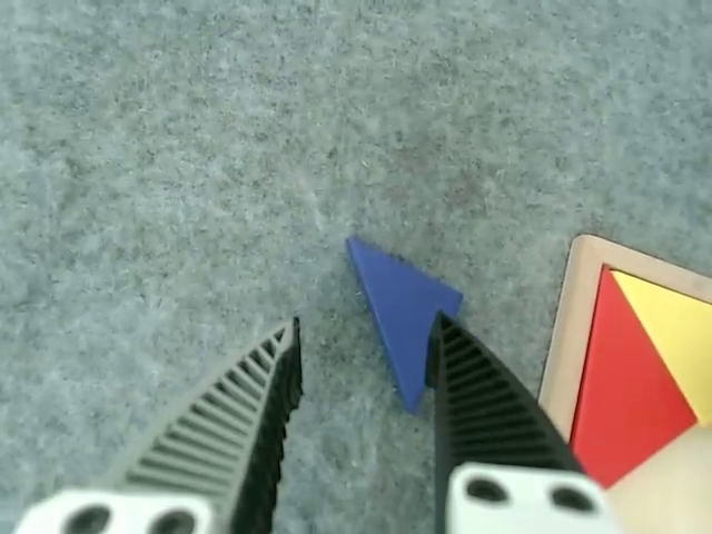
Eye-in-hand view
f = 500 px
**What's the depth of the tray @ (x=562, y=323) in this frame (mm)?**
197

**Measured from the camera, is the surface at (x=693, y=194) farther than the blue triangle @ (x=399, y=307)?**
Yes.

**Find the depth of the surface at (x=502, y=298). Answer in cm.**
20.0

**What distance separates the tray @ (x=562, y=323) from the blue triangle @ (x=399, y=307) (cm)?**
6.7

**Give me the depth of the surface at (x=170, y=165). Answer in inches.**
7.5

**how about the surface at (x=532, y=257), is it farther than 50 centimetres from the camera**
No.

